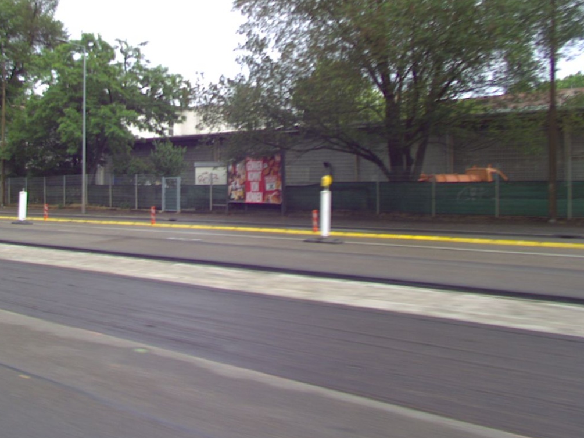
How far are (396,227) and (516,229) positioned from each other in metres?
4.29

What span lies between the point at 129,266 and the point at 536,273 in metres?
7.06

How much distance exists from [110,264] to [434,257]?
6.46 meters

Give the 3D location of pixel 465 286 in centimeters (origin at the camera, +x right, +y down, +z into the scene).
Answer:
(238, 90, 886)

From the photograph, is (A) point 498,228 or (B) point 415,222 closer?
(A) point 498,228

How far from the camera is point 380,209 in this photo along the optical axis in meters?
28.3

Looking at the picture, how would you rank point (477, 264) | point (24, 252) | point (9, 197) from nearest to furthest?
1. point (477, 264)
2. point (24, 252)
3. point (9, 197)

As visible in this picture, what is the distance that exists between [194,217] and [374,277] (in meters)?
25.1

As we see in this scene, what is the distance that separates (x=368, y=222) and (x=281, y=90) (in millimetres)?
7193

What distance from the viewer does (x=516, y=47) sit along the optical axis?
18932 millimetres

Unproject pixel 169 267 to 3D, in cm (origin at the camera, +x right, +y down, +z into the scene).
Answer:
(-237, 92, 1104)

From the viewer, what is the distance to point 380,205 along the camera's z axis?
28266mm

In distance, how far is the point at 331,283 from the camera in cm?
955

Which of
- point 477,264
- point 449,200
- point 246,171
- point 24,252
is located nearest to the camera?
point 477,264

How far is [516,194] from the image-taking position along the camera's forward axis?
25.5m

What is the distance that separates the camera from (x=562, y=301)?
26.7 feet

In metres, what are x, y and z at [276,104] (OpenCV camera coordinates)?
(-0.65, -4.56, 23.92)

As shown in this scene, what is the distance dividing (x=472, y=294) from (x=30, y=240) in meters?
11.8

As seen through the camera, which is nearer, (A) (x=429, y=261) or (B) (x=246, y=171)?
(A) (x=429, y=261)

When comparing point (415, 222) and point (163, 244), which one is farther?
point (415, 222)

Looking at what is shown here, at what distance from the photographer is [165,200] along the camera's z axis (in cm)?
3531

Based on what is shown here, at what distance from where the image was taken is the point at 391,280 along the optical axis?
30.4 ft

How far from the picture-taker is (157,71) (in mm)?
41187
